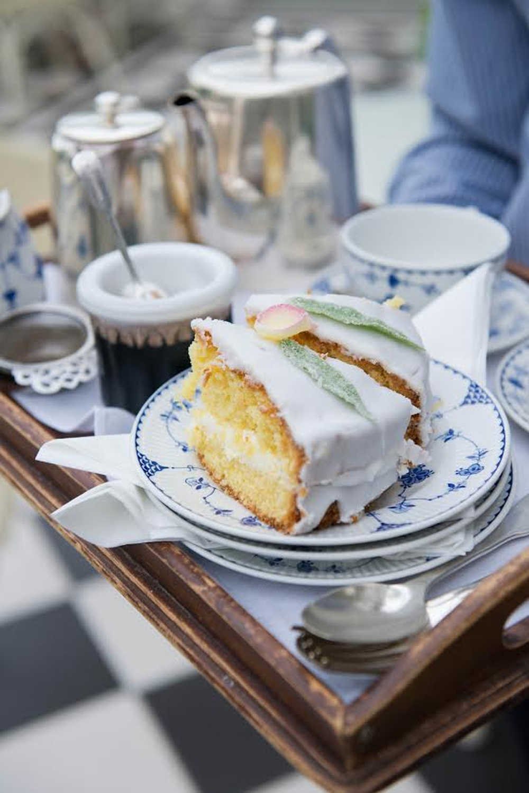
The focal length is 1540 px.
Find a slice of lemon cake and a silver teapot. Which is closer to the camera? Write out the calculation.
Slice of lemon cake: at (292, 427), depth ~ 69.9 cm
Silver teapot: at (271, 145), depth ~ 100.4 cm
Depths: 69.9 < 100.4
Closer to the camera: slice of lemon cake
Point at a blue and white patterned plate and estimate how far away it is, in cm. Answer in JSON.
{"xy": [391, 514], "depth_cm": 71.2}
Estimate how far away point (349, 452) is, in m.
0.70
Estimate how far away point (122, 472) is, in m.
0.75
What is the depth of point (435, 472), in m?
0.74
